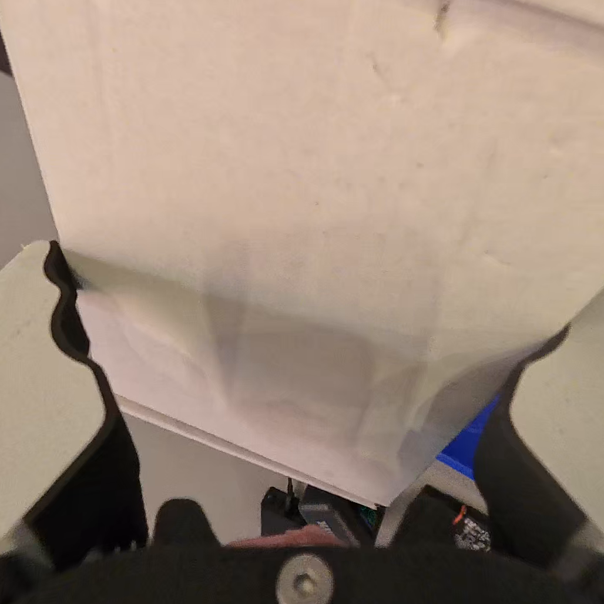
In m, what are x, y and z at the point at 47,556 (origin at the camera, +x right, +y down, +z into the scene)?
(-0.032, 0.032, 0.065)

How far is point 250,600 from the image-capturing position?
0.05m

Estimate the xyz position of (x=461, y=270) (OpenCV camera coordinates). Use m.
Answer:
(0.027, -0.006, 0.081)

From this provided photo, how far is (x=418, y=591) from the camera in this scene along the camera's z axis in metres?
0.05

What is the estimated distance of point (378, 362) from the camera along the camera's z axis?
0.345ft

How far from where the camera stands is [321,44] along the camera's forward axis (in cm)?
6.0

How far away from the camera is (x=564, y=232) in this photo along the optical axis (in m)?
0.07

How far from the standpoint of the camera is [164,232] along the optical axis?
94 millimetres

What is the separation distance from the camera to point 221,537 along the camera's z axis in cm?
70.3

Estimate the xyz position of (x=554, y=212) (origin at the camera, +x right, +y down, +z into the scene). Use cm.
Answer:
(3.7, -1.4, 6.8)

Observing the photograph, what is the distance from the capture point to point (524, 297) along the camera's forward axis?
81 millimetres

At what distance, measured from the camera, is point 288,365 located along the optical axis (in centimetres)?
11.5

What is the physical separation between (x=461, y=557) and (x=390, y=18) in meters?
0.06
